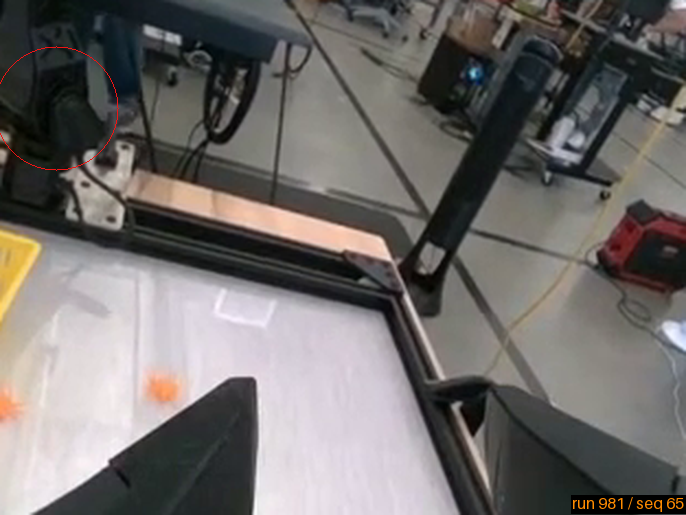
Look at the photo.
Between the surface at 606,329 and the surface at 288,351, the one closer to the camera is the surface at 288,351.
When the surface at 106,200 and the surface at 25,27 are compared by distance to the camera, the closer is the surface at 25,27.
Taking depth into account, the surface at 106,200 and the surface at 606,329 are 2.86 meters apart.
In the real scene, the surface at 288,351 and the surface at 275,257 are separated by 0.15 meters, point to point.
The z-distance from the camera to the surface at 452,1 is 5.26 meters.
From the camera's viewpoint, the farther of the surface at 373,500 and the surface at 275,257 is the surface at 275,257.
